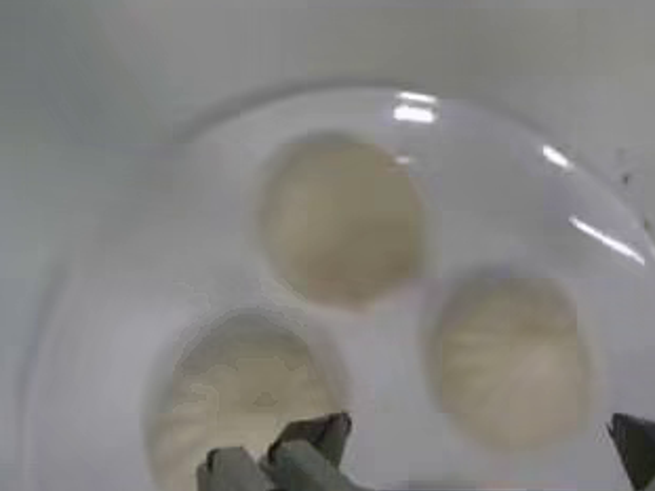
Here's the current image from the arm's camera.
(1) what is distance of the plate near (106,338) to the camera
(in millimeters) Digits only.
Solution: 307
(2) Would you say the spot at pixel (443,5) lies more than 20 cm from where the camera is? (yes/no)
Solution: yes
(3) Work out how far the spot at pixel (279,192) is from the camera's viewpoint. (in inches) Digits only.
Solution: 13.2
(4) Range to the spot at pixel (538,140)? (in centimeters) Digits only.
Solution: 35.4
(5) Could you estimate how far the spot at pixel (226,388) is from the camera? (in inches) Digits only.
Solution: 12.3
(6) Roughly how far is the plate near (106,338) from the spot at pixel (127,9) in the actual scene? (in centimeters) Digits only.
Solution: 16.7
